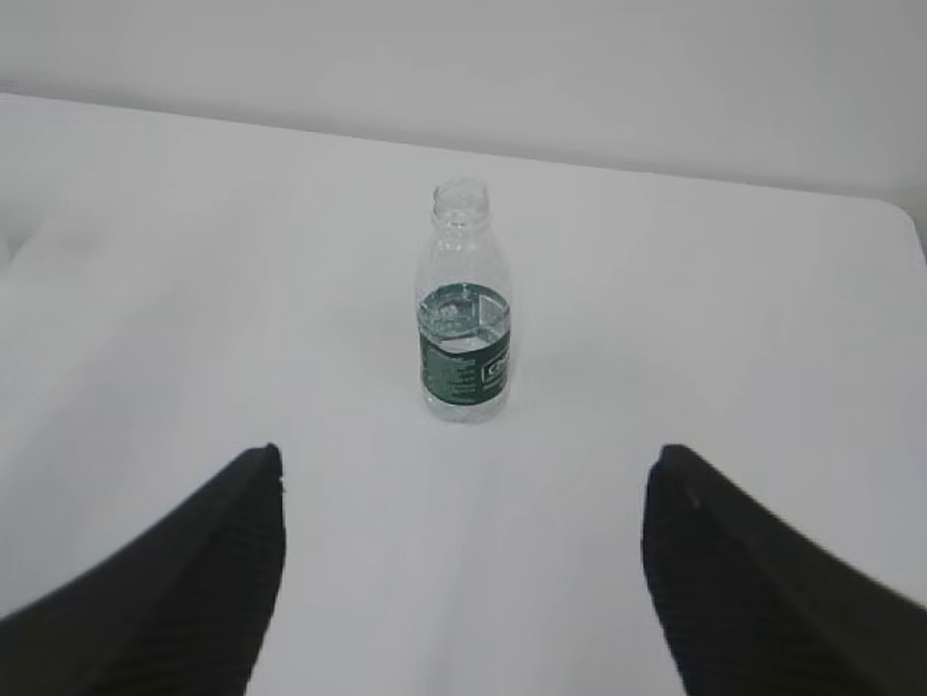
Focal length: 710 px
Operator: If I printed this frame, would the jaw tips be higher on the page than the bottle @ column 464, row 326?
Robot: No.
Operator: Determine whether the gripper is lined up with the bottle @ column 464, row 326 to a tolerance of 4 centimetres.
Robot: No.
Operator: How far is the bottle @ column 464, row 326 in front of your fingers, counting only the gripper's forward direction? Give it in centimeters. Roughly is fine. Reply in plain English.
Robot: Roughly 27 centimetres ahead of the tips.
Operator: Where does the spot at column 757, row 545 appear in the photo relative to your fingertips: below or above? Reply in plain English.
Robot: In the photo, the spot at column 757, row 545 is below the fingertips.
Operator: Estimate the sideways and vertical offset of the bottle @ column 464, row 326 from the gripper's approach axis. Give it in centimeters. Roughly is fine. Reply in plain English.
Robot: Move the gripper 1 centimetre to the right and 10 centimetres down.
